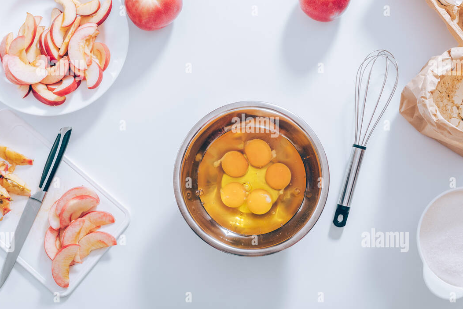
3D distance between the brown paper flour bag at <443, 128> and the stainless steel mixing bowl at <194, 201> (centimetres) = 32.9
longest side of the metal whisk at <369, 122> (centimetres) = 26.2
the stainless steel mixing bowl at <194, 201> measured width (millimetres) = 195
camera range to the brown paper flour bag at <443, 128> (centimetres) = 69.2
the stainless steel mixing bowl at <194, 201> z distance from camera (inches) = 27.7
